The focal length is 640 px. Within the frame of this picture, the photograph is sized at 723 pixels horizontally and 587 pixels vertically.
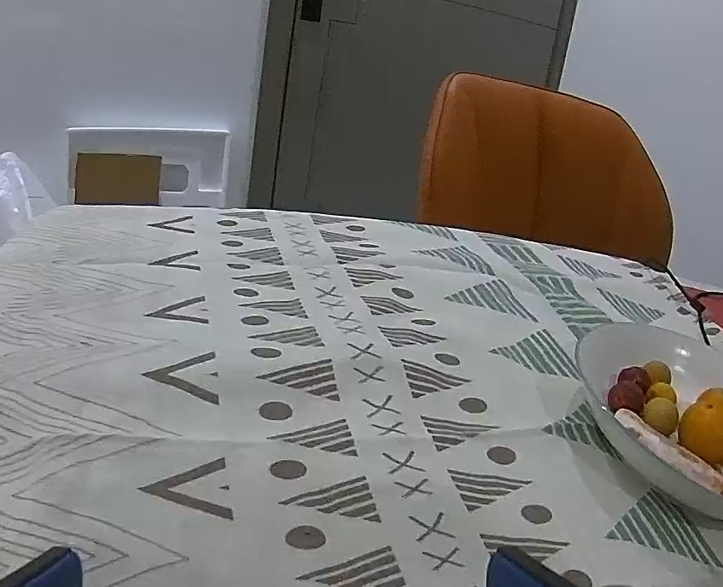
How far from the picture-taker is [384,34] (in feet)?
5.61

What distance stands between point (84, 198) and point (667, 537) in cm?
171.1

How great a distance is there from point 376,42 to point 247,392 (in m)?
1.57

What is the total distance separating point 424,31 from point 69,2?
98.3cm

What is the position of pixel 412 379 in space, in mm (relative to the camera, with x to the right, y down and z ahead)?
(32, 53, 395)

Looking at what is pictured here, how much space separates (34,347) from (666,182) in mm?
1438

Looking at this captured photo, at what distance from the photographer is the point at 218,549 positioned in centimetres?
25.1

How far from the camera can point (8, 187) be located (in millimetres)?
1463

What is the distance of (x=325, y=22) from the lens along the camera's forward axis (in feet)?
5.45

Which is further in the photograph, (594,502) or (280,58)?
(280,58)

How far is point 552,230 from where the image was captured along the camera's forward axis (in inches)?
39.05

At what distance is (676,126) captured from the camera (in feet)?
4.45

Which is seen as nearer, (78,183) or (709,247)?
(709,247)

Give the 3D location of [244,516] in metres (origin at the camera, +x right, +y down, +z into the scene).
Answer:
(-0.053, 0.101, 0.273)

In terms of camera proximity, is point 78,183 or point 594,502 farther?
point 78,183

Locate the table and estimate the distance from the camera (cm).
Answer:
(90, 378), 33.5 cm

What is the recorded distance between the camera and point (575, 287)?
0.60m

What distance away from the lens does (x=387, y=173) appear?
1889 millimetres
